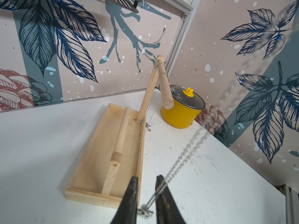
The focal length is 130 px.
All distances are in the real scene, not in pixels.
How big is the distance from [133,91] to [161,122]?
0.268m

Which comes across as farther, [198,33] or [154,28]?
[198,33]

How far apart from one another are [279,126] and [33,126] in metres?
0.835

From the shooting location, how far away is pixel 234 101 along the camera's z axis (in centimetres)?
57.6

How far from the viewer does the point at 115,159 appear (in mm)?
197

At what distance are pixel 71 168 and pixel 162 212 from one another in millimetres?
323

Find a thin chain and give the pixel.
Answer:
(139, 135)

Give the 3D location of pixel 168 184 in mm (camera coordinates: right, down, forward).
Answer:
(52, 191, 361)

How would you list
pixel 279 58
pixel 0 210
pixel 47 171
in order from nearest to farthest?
pixel 0 210 < pixel 47 171 < pixel 279 58

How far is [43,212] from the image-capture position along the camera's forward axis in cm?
23.5

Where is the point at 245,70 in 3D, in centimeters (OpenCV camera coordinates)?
(38.8, -15.9, 51.8)

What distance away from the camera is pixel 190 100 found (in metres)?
0.519

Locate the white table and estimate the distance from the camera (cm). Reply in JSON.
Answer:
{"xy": [26, 144], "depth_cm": 31.0}

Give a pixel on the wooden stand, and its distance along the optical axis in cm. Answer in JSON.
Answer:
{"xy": [92, 155], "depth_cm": 34.6}

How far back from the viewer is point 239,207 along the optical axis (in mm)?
382

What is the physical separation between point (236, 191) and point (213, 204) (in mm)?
117

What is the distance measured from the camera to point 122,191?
30.7 centimetres

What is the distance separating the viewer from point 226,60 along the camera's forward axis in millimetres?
558

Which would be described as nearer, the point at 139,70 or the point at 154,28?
the point at 154,28

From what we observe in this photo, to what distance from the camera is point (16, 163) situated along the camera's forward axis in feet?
0.907

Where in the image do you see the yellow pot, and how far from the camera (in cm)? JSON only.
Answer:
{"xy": [179, 116], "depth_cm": 52.5}
